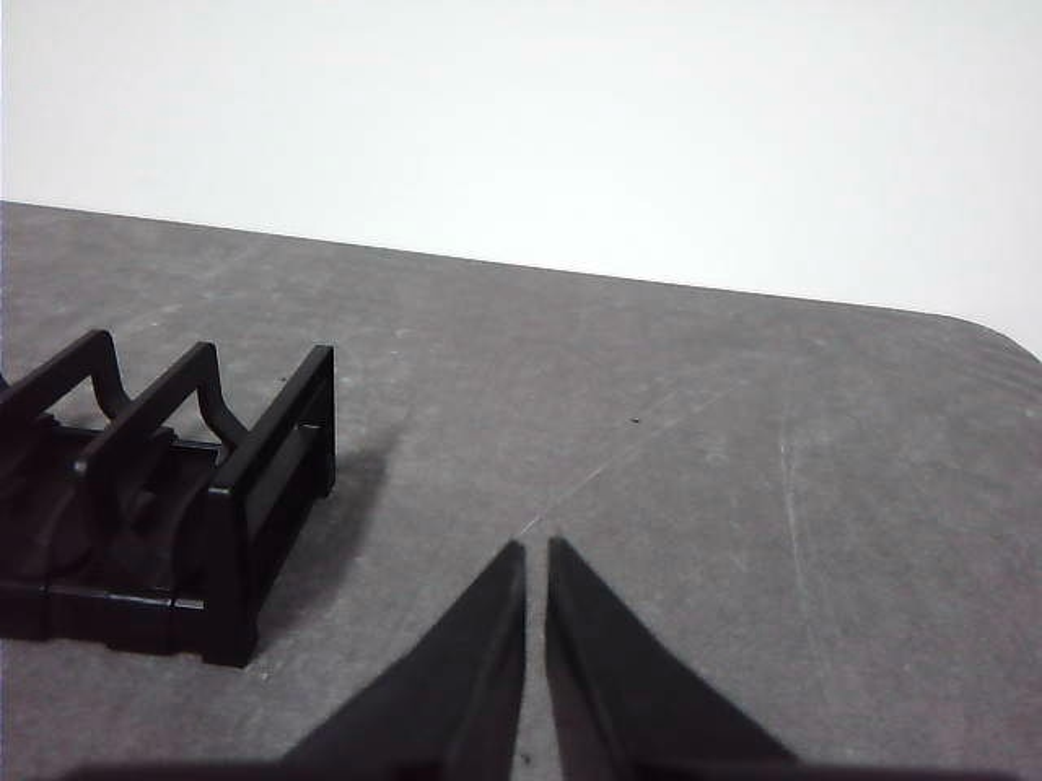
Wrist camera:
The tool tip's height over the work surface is 14 centimeters.
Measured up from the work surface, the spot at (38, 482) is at 3 centimeters.
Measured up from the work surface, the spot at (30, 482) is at 3 centimeters.
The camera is 23 centimeters above the work surface.
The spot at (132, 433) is 7 centimeters above the work surface.
